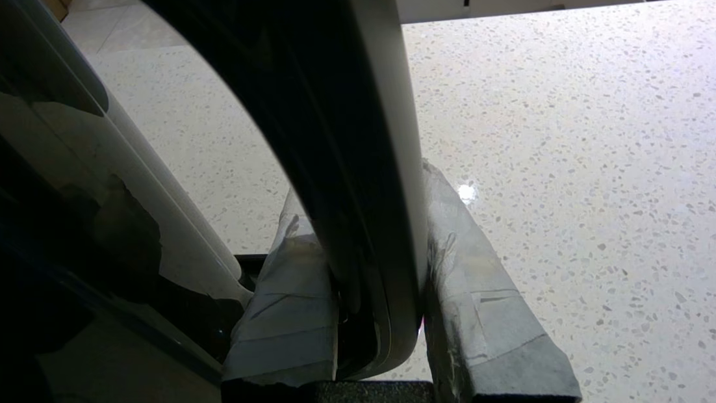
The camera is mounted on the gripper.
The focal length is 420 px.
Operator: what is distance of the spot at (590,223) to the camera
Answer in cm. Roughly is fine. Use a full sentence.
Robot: Seen from the camera, the spot at (590,223) lies at a depth of 25 centimeters.
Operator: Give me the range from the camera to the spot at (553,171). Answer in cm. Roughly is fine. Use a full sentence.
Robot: In camera coordinates, the spot at (553,171) has a depth of 28 centimeters.
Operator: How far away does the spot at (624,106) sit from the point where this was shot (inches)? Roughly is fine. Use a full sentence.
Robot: Along the camera's viewing axis, the spot at (624,106) is 12 inches out.
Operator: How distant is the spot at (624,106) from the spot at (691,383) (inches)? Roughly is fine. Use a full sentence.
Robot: The distance from the spot at (691,383) to the spot at (624,106) is 7 inches.
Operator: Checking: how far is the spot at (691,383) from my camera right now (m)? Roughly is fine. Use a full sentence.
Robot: The spot at (691,383) lies at roughly 0.20 meters from the camera.
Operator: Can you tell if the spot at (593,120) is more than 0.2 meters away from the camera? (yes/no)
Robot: yes
